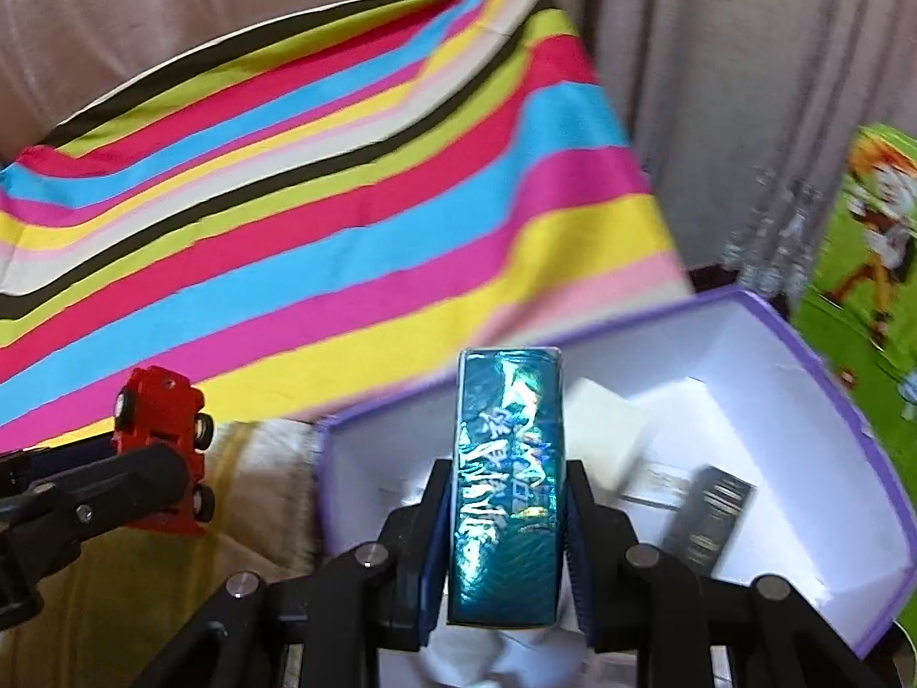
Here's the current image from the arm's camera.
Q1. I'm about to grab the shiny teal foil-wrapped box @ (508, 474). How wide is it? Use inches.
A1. 1.0 in wide.

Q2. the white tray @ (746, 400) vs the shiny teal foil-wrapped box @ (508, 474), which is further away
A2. My answer is the white tray.

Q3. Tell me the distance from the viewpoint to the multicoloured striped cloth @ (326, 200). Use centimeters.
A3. Roughly 35.1 cm from the viewpoint.

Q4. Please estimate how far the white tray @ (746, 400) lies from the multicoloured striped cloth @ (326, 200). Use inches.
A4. approx 15.6 in

